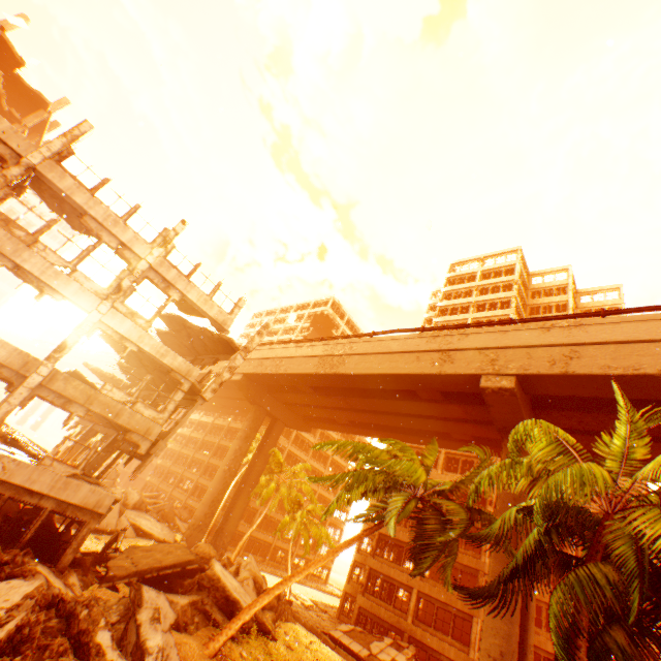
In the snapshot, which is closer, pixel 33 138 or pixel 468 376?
pixel 468 376

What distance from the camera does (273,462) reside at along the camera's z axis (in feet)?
115

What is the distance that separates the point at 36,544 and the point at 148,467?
65292 millimetres

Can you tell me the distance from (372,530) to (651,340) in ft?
45.5

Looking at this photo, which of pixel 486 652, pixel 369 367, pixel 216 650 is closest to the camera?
pixel 216 650

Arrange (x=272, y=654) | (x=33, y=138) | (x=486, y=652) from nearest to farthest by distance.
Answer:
(x=486, y=652) → (x=272, y=654) → (x=33, y=138)

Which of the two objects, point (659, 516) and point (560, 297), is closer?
point (659, 516)

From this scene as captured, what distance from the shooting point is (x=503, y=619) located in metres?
13.9

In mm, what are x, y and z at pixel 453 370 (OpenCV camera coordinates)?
(6973, 2246, 18672)

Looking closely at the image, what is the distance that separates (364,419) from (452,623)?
1634 cm

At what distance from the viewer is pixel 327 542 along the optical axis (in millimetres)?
30234

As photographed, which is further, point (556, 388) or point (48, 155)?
point (556, 388)

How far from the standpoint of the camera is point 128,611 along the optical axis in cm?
1084

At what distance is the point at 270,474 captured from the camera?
34562 mm

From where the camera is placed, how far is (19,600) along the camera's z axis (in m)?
8.20

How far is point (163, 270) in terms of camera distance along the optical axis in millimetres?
15445

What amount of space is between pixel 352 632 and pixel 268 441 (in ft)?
55.5

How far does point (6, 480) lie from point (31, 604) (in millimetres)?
4670

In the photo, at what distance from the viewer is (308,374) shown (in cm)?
2650

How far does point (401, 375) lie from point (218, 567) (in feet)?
46.0

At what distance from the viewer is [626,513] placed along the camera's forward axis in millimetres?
8078

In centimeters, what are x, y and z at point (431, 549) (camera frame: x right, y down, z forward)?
(329, 718, 1081)

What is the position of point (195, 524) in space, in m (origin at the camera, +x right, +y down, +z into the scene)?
(-11.52, 16.55, 28.25)
